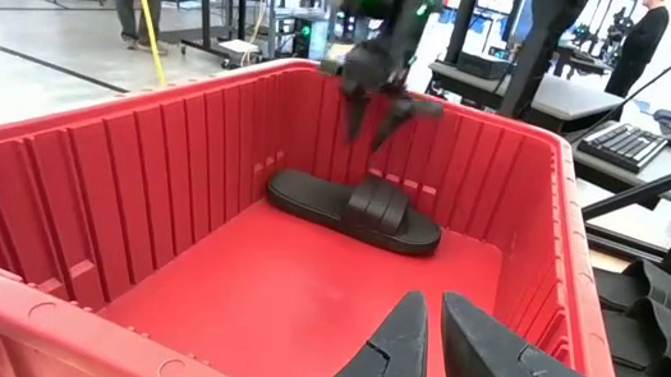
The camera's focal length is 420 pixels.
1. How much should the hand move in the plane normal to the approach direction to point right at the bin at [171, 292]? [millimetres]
The gripper should go 259 millimetres to the left and 161 millimetres down.
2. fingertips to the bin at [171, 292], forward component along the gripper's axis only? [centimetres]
It's 30.8 centimetres.
